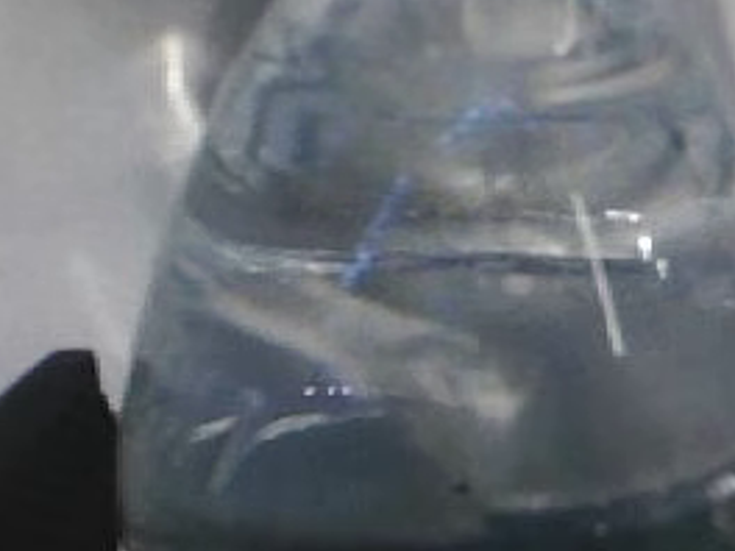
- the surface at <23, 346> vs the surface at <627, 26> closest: the surface at <627, 26>
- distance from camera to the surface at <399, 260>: 11.5 centimetres
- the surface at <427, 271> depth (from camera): 11.4 centimetres
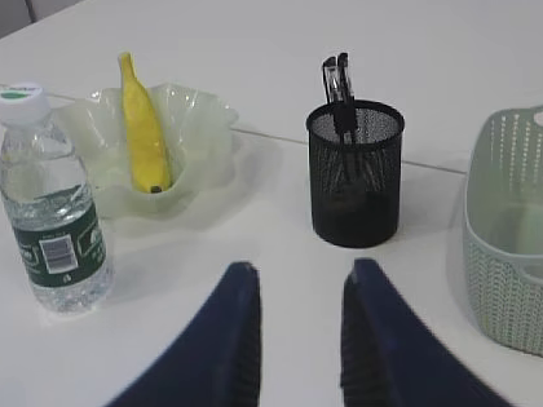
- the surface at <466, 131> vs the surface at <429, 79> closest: the surface at <466, 131>
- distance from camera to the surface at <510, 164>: 56.7 centimetres
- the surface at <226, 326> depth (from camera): 9.4 centimetres
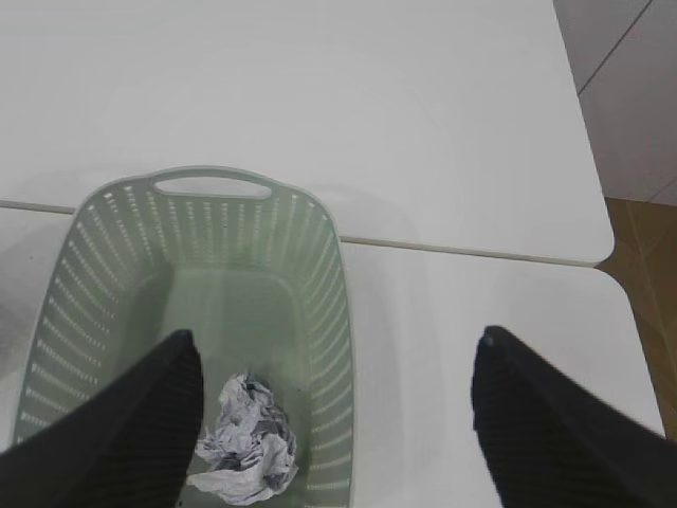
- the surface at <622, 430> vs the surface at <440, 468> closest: the surface at <622, 430>
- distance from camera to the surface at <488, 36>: 57.4 centimetres
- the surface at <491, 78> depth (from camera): 54.0 centimetres
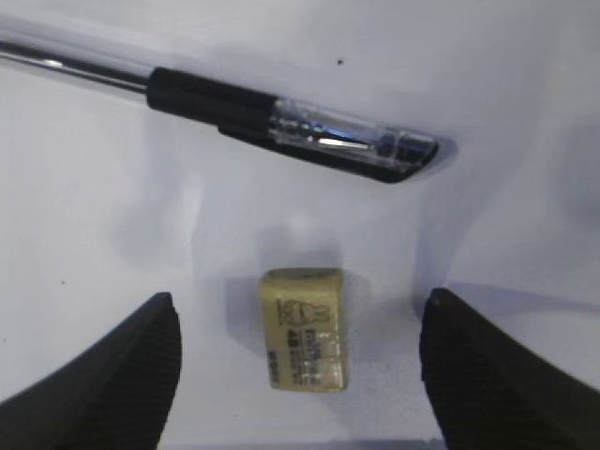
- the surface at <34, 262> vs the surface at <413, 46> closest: the surface at <413, 46>
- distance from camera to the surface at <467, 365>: 9.1 centimetres
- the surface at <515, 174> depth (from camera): 11.0 centimetres
